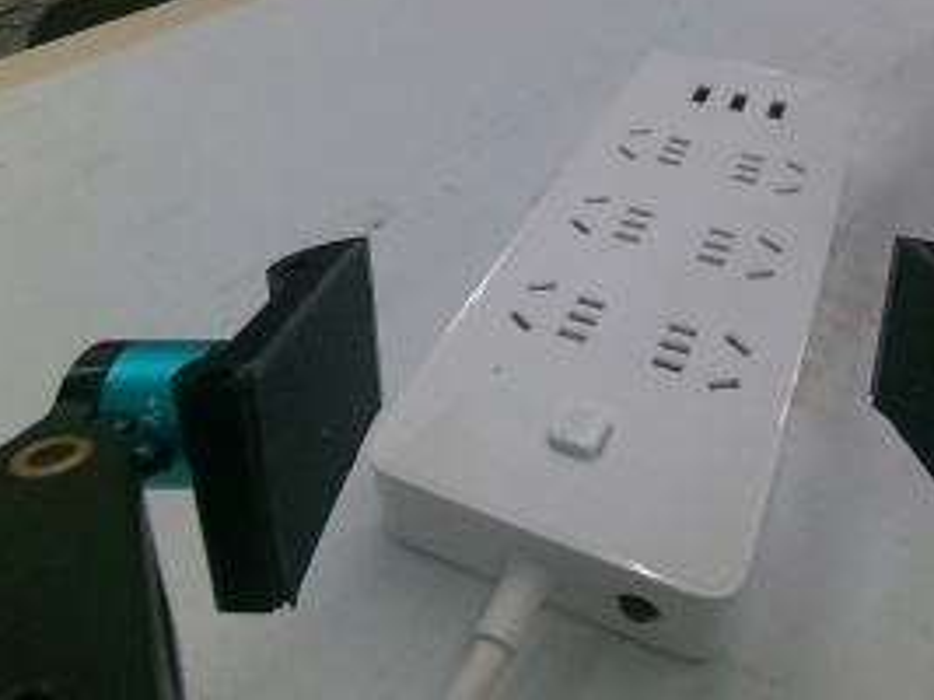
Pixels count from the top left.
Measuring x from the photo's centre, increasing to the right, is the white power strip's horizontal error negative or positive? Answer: positive
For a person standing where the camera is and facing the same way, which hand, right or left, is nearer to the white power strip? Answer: right
